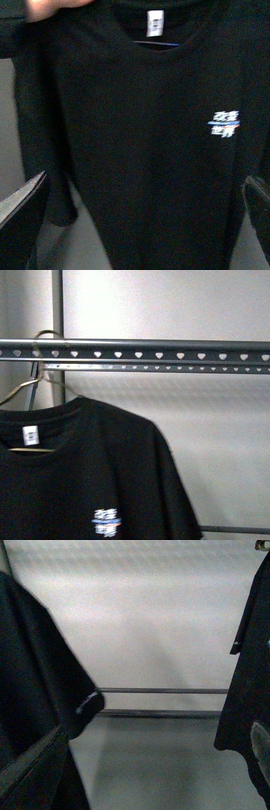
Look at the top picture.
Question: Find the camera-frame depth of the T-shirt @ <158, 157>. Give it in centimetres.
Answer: 37.4cm

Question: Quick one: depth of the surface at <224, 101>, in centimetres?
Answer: 33.1cm

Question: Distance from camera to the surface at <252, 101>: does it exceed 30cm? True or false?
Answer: True

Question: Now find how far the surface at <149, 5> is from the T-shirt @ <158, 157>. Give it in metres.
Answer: 0.211m

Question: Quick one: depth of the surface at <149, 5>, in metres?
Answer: 0.272m

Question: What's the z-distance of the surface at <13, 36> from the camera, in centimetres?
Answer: 20.4cm

